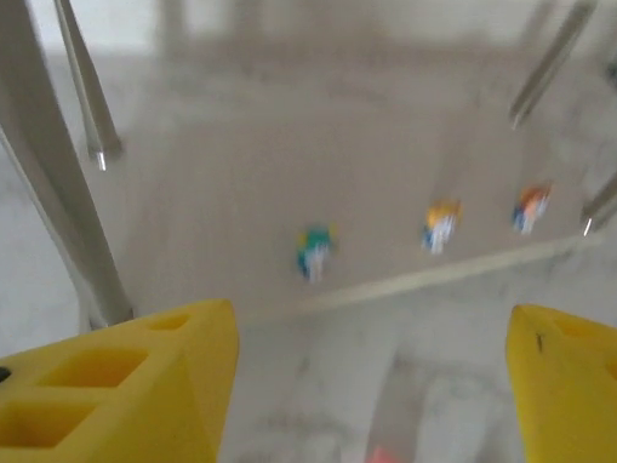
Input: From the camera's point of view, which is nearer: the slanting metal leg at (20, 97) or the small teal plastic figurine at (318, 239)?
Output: slanting metal leg
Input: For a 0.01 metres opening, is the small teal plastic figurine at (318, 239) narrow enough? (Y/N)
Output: N
